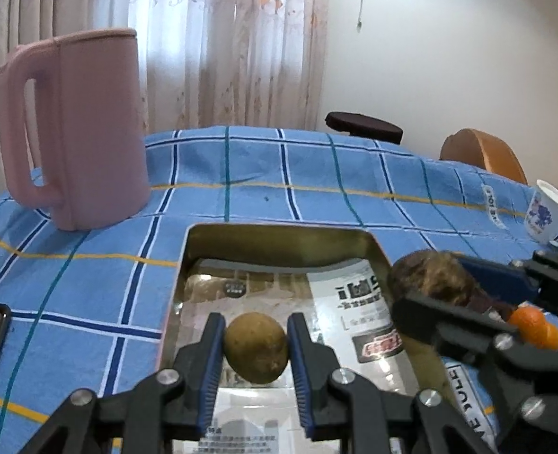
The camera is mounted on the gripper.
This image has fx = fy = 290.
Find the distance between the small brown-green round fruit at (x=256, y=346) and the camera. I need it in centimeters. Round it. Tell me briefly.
The depth of the small brown-green round fruit at (x=256, y=346) is 10 cm.
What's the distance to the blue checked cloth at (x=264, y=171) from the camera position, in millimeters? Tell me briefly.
The blue checked cloth at (x=264, y=171) has a depth from the camera of 391 mm.
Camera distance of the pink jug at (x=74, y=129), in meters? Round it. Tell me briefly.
The distance from the camera to the pink jug at (x=74, y=129) is 0.22 m.
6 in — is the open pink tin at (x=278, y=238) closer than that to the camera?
Nope.
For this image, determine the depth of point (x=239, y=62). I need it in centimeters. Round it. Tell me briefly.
Point (x=239, y=62) is at a depth of 131 cm.
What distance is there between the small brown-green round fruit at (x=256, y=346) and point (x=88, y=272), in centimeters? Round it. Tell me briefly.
The small brown-green round fruit at (x=256, y=346) and point (x=88, y=272) sit about 19 cm from each other.
